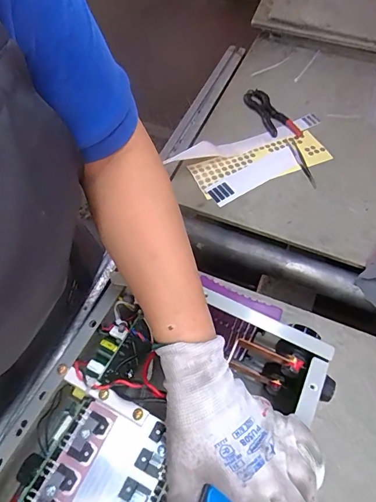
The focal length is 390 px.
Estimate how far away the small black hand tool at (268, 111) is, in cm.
77.1
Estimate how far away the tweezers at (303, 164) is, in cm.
69.5
